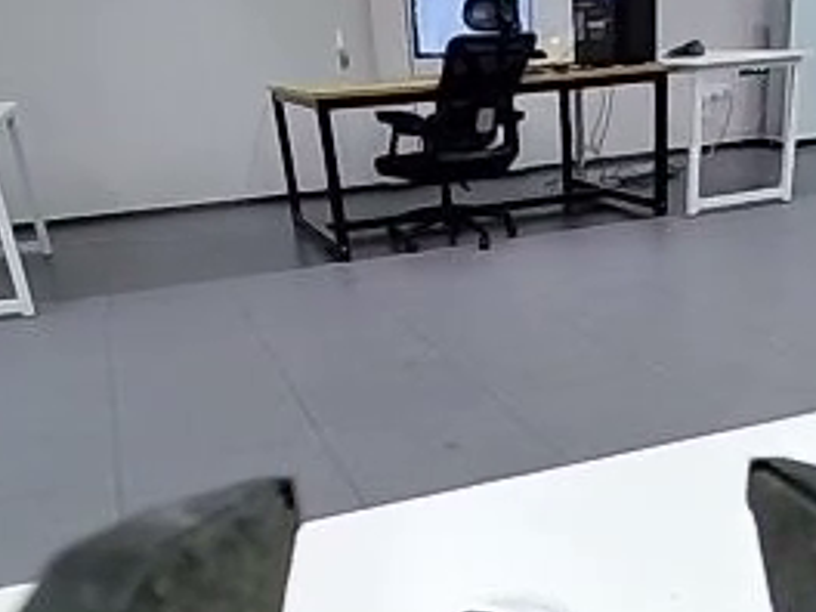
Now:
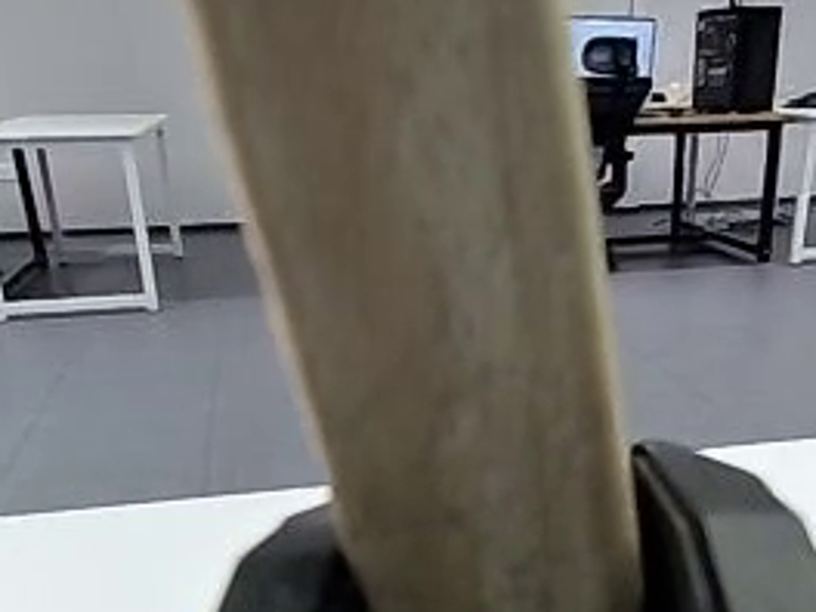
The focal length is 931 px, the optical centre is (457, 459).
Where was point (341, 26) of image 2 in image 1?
moved
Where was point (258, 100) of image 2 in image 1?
moved
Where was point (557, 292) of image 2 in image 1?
moved
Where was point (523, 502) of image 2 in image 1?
moved
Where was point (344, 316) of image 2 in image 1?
moved
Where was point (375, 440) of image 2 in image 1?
moved
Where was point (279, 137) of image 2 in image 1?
moved
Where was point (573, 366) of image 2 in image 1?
moved
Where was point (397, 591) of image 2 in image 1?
moved
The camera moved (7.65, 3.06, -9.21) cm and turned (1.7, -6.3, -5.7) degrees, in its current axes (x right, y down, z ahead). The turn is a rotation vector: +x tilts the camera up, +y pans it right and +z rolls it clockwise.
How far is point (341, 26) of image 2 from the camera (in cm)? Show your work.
Same point in image 1: it moved, so can't triangulate
Depth by eye ≈ 6.0 cm
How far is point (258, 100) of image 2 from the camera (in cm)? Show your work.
Same point in image 1: it moved, so can't triangulate
Depth by eye ≈ 6.2 cm
